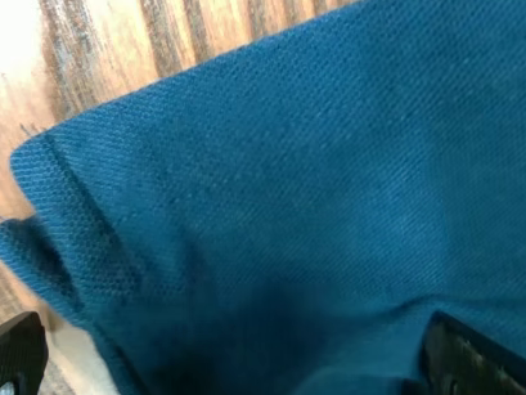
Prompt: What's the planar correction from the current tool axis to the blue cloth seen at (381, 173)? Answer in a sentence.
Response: The horizontal and vertical correction to target the blue cloth is 1.2 in to the right and 1.5 in up.

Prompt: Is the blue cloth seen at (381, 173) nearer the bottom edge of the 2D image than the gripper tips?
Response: No.

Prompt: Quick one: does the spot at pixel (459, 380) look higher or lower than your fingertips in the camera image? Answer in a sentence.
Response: The spot at pixel (459, 380) is lower in the camera image.

